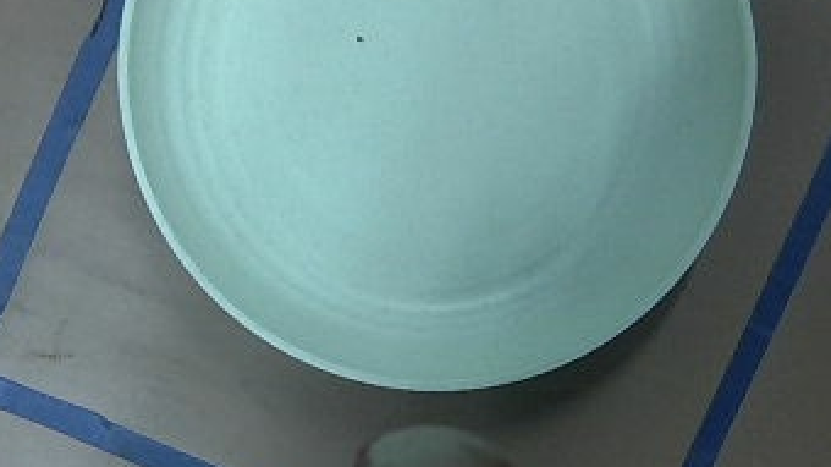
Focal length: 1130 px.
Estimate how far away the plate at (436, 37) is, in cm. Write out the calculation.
Physical span ≈ 20.0 cm
Edges: (120, 69), (754, 69)
Span in pixels = 754 - 120 = 634 px
Depth = focal length · physical span / span in pixels = 1130 · 20.0 / 634 = 35.6 cm
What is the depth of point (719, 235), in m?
0.382
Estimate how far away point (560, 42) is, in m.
0.374
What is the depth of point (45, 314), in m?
0.376
